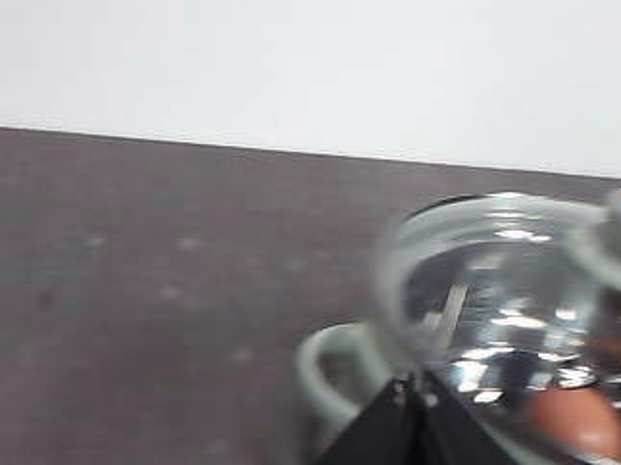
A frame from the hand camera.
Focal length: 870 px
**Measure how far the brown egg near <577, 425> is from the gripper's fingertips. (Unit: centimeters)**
About 30.4 centimeters

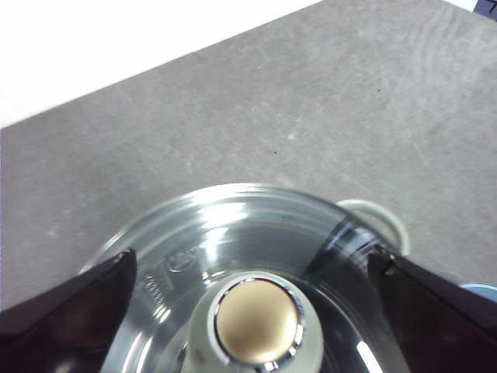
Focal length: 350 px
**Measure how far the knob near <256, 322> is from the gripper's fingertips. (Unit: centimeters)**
About 5.7 centimeters

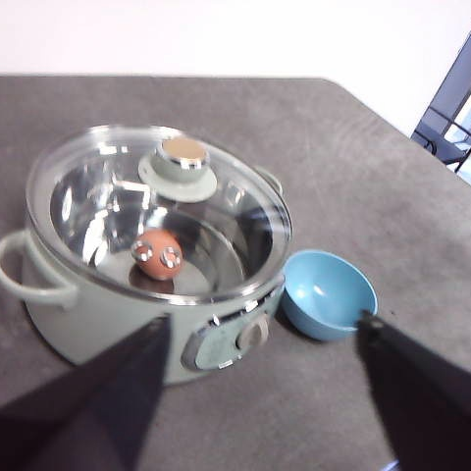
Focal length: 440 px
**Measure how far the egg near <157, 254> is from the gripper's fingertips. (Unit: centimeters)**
About 32.8 centimeters

